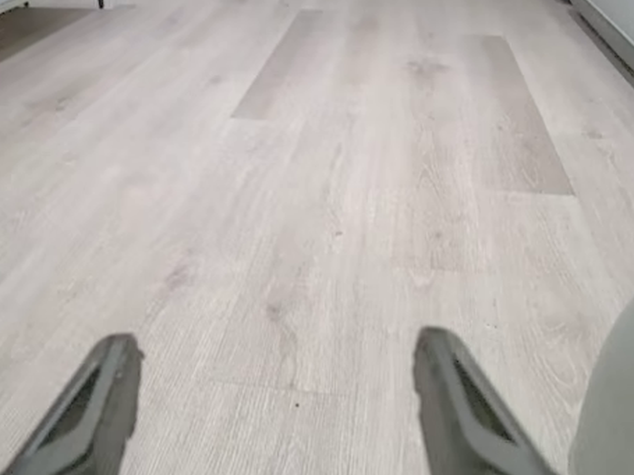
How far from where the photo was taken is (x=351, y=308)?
101.5 cm

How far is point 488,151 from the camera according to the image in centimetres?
154.5

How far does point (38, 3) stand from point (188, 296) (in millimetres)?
2386

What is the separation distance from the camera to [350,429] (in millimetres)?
803

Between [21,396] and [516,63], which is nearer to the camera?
[21,396]

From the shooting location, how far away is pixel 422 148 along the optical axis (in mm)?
1557

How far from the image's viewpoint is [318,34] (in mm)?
2485

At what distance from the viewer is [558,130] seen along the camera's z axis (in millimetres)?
1658

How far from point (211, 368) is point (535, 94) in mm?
1344

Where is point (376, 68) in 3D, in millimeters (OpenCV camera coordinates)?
(179, -500, 2106)

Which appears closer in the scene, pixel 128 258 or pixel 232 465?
pixel 232 465

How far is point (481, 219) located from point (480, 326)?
0.329 metres

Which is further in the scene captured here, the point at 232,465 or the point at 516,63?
the point at 516,63

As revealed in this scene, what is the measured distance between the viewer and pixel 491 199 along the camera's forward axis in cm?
133.9

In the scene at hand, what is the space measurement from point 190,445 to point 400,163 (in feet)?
2.848

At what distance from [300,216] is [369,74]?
919 millimetres

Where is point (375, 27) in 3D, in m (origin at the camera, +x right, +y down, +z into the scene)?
(0.213, -0.763, 2.569)

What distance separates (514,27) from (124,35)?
1397mm

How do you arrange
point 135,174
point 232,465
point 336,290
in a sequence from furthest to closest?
point 135,174 → point 336,290 → point 232,465

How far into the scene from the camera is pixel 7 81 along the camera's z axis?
1.968 m

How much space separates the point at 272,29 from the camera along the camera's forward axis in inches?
99.19

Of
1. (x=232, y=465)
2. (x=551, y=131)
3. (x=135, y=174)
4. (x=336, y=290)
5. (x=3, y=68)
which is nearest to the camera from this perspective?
(x=232, y=465)

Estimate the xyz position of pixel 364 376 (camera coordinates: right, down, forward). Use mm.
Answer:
(59, 178, 885)
